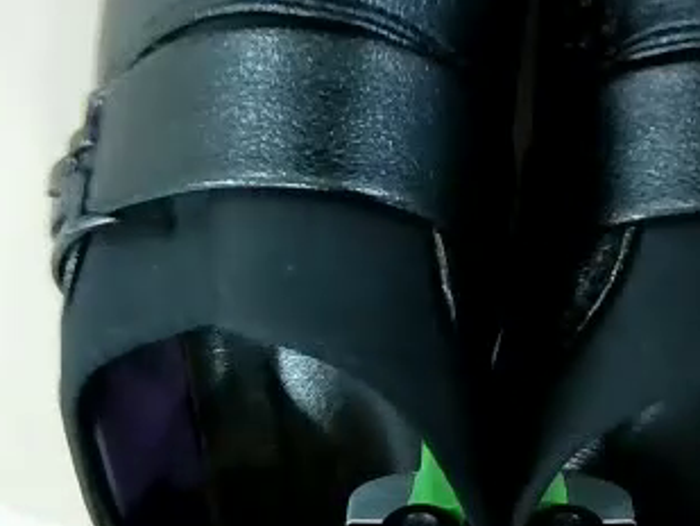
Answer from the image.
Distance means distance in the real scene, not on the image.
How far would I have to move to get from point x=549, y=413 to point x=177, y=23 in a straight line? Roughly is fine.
8 centimetres.
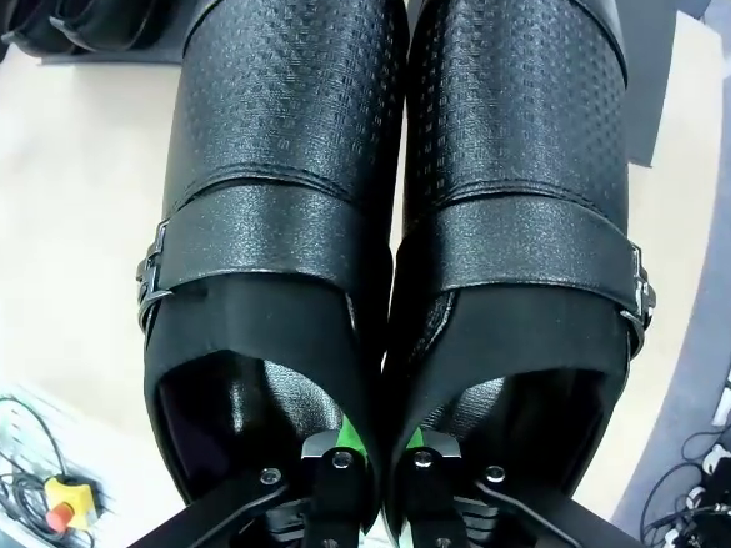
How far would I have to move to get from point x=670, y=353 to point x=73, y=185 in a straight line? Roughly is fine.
63 centimetres.
